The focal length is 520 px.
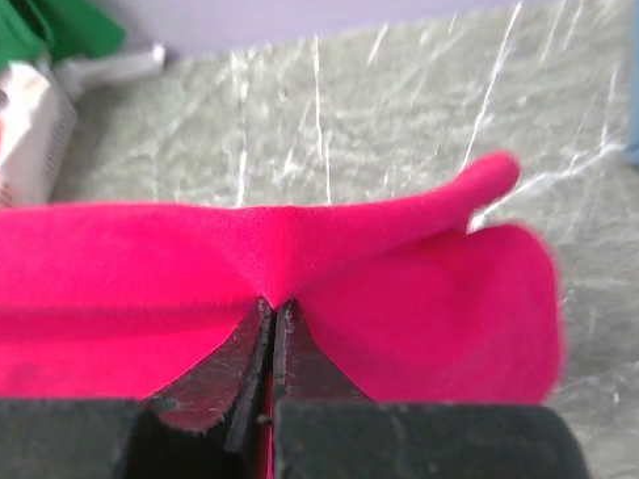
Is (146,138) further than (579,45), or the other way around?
(146,138)

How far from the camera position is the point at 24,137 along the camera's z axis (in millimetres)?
619

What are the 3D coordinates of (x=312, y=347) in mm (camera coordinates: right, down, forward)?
(-1, 22, 104)

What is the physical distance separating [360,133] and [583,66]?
23.4cm

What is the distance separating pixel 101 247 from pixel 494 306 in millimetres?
139

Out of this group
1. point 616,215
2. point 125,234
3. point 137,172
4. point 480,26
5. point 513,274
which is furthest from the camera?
point 137,172

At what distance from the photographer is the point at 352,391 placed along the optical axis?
0.082 metres

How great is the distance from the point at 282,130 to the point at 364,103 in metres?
0.102

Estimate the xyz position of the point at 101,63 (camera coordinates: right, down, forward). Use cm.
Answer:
(-32.1, -25.9, 74.5)

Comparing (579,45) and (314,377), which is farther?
(579,45)

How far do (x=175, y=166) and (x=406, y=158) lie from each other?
11.74 inches

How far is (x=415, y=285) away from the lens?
0.181 meters

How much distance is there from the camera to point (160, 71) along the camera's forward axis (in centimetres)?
74.0

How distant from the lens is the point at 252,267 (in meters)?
0.143

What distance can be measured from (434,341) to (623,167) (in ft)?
1.296

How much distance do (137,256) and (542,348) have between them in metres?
0.156

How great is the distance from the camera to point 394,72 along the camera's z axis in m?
0.605

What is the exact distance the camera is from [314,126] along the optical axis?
61.2cm

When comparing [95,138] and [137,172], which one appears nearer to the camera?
[137,172]

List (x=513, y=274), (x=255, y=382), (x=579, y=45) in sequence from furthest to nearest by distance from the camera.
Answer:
(x=579, y=45) → (x=513, y=274) → (x=255, y=382)

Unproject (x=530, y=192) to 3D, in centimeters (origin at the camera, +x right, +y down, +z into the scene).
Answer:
(20.0, -4.5, 49.8)

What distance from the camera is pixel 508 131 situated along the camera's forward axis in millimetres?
530

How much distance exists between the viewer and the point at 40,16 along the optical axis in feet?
1.981
